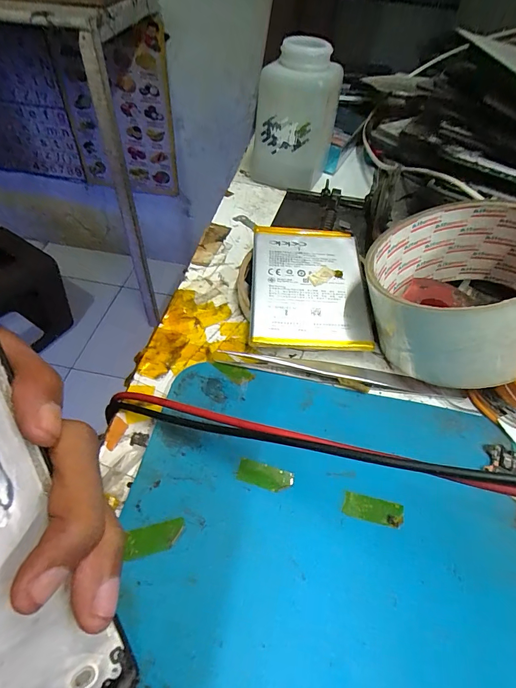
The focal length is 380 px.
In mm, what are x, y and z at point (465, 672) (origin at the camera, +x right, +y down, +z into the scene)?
(69, 109, 126)

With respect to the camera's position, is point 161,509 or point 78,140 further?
point 78,140

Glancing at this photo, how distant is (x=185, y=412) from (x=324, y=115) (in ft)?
0.738

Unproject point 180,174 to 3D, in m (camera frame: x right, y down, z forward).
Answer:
(-0.312, -0.684, 1.532)

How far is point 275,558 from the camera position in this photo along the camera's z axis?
0.143m

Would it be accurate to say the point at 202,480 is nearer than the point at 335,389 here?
Yes

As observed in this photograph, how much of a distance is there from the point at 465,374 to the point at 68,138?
5.393 ft

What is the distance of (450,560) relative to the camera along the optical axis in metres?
0.148

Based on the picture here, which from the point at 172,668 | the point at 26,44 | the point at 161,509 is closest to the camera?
the point at 172,668

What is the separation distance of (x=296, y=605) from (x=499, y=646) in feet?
0.232

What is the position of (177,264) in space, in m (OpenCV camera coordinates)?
(-0.345, -0.343, 1.635)

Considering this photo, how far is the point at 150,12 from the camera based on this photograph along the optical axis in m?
1.092

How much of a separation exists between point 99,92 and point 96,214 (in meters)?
0.796

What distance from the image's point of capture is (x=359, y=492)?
0.523 ft

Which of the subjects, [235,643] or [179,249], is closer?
[235,643]

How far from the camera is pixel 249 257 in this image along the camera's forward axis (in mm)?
228

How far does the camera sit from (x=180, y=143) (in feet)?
4.709

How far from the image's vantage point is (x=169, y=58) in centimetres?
119.9

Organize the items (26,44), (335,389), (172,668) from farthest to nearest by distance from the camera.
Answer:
1. (26,44)
2. (335,389)
3. (172,668)

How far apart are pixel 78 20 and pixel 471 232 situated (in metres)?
0.933

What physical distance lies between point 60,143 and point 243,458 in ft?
5.391

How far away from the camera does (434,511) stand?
0.158m

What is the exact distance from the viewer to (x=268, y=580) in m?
0.138
